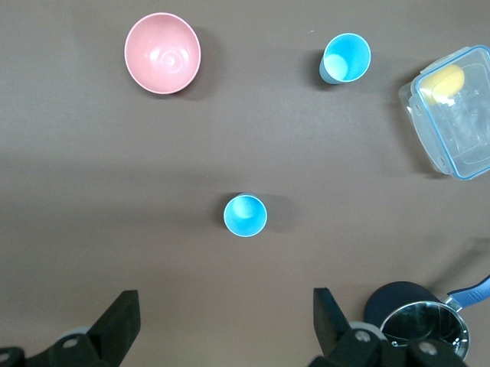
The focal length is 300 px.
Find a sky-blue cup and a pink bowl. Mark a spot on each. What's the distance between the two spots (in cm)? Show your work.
Sky-blue cup: pixel (346, 60), depth ≈ 55.2 cm
Pink bowl: pixel (162, 49), depth ≈ 55.9 cm
Gap in the image plane ≈ 34.7 cm
Depth gap = 55.9 - 55.2 = 0.7 cm
Total distance = √(gap in the image plane² + depth gap²) = √(34.7² + 0.7²) = 34.7 cm
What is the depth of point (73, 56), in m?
0.574
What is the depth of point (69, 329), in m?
0.672
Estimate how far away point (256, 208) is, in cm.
60.1
